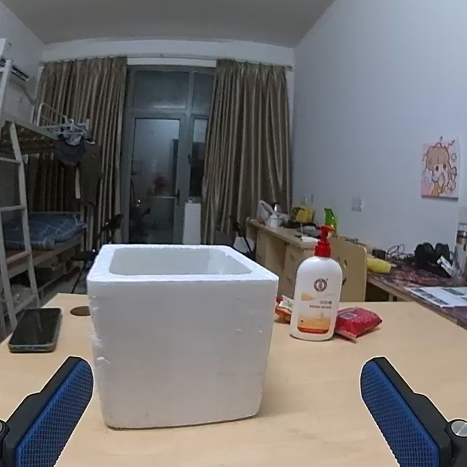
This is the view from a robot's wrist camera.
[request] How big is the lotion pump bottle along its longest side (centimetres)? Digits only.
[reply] 20.0
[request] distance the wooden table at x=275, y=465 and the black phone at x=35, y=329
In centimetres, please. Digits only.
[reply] 41.7
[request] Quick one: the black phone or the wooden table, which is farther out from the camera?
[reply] black phone
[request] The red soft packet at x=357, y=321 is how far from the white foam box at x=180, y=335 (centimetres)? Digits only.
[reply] 39.1
